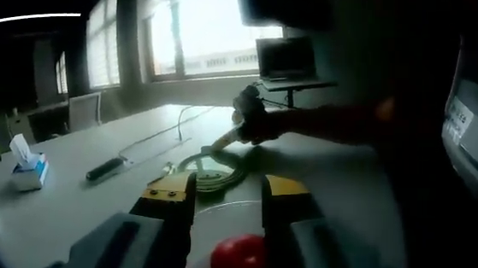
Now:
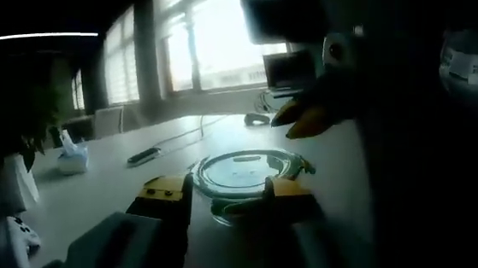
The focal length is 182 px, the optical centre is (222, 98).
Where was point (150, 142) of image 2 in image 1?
[121, 144]
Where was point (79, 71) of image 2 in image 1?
[62, 53]
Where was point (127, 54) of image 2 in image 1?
[110, 35]
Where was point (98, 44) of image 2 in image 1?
[82, 24]
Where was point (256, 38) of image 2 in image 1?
[250, 19]
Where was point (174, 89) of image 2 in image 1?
[156, 73]
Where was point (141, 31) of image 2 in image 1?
[124, 10]
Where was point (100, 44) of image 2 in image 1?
[83, 24]
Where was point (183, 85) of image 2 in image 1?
[166, 69]
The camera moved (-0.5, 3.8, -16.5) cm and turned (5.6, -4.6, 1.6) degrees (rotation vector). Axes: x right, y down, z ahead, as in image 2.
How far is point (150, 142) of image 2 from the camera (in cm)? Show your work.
Same point in image 1: (121, 144)
Lens distortion: too large to triangulate
Estimated depth: about 75.1 cm
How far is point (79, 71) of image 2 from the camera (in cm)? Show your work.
Same point in image 1: (62, 53)
Lens distortion: too large to triangulate
Estimated depth: about 423.1 cm
